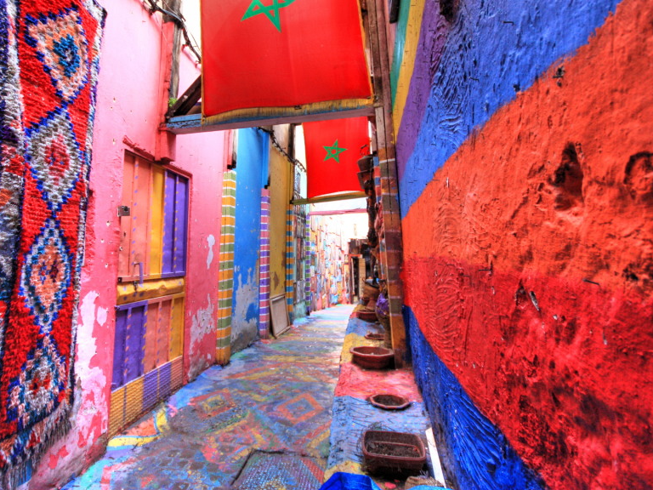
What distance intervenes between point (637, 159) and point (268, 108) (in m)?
2.70

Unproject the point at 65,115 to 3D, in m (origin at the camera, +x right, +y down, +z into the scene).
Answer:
(-1.55, -0.77, 1.85)

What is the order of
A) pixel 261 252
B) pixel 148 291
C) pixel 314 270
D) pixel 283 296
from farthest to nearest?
pixel 314 270 > pixel 283 296 > pixel 261 252 > pixel 148 291

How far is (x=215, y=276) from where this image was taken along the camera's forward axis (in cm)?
473

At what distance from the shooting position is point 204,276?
438cm

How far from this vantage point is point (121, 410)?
2762mm

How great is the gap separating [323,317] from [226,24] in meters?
8.41

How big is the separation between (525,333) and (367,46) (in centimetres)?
391

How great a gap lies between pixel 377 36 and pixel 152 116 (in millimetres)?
2249

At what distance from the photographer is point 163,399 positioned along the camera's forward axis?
11.1 ft

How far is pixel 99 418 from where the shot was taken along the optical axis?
2.44 meters

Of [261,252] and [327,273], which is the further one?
[327,273]

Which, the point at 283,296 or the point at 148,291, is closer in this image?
the point at 148,291

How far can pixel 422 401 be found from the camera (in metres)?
2.12

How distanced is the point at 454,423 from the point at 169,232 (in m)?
3.28

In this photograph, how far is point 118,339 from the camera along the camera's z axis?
2.78 meters

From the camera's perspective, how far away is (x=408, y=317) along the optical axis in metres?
2.76

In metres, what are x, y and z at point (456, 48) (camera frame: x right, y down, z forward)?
(0.36, -0.55, 1.01)

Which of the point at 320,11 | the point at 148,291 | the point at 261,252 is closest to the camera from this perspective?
the point at 320,11

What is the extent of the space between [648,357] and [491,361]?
49 cm

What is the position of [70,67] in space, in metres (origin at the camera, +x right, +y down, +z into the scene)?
(-1.54, -1.06, 1.88)

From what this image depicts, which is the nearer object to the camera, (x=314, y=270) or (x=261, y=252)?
(x=261, y=252)

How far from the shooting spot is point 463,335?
106cm
